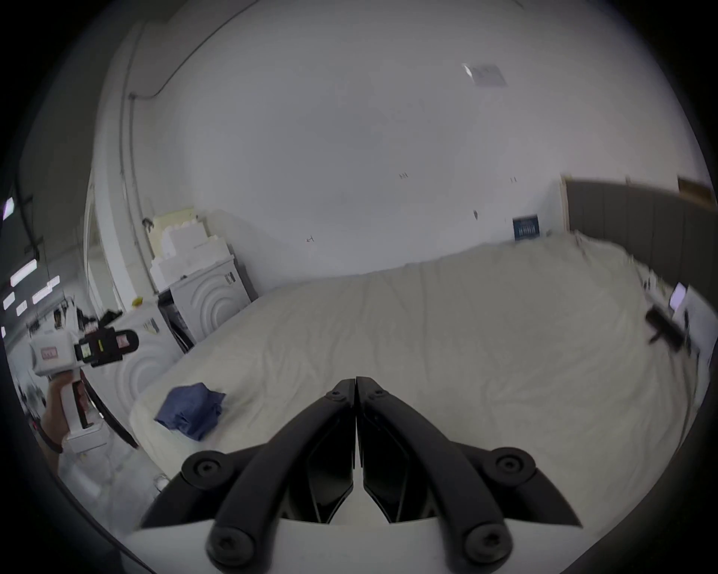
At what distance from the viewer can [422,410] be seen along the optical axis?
0.334m

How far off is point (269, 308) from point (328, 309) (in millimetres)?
407

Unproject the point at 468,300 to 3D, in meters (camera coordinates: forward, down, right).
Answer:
(0.601, 0.040, 0.336)

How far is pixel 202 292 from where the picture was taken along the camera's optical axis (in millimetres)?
1063

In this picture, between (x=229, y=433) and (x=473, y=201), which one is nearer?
(x=229, y=433)

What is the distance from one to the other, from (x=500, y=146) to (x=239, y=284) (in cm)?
186.2

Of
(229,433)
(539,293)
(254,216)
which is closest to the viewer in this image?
(229,433)

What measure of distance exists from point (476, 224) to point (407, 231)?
39.4 cm

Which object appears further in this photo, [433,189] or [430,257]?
[430,257]

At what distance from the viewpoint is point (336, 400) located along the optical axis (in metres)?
0.081

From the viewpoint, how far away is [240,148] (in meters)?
1.101

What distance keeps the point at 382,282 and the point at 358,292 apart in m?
0.123

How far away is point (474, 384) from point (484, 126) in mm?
1215

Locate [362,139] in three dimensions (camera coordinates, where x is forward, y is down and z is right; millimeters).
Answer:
(969, -797, 20)

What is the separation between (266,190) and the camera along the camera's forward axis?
3.956ft

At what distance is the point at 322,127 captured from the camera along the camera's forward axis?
97.2 centimetres

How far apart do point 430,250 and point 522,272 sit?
571 mm

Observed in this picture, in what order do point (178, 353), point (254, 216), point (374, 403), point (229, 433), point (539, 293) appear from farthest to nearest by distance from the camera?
point (254, 216) > point (178, 353) > point (539, 293) > point (229, 433) > point (374, 403)

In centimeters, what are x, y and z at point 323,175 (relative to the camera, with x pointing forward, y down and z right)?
(109.9, -63.9, -20.3)

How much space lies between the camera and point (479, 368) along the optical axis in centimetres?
36.9

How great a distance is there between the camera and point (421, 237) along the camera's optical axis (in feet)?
3.678

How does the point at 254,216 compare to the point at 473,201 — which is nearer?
the point at 473,201

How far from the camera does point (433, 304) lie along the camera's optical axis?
65.1 centimetres
